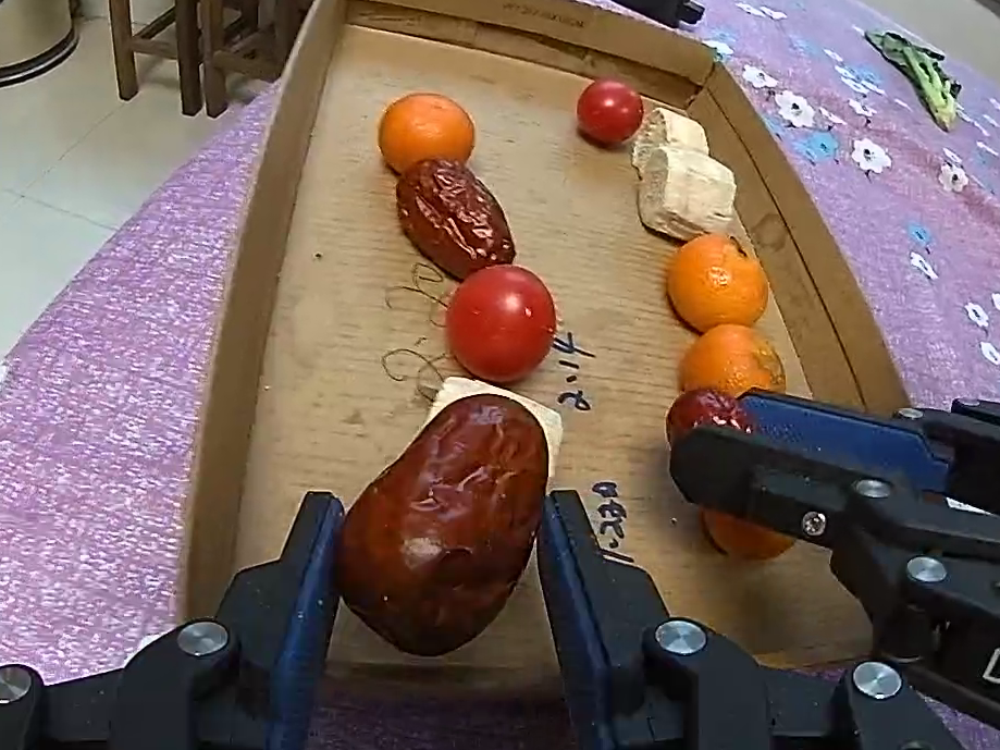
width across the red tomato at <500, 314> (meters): 0.03
